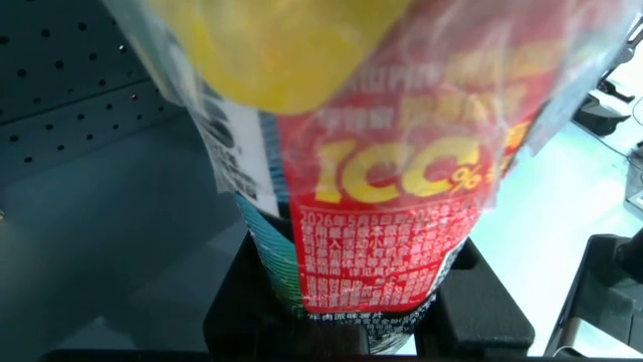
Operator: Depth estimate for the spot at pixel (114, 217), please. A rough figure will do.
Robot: 269 mm, roughly.
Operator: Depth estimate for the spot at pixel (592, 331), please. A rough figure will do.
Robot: 365 mm, roughly.
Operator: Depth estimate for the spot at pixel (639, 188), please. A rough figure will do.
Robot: 1256 mm, roughly.
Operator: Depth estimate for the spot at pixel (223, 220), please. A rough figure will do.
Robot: 294 mm, roughly.
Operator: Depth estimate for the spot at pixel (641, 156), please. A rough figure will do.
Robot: 1364 mm, roughly.
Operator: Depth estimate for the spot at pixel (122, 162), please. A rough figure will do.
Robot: 304 mm, roughly.
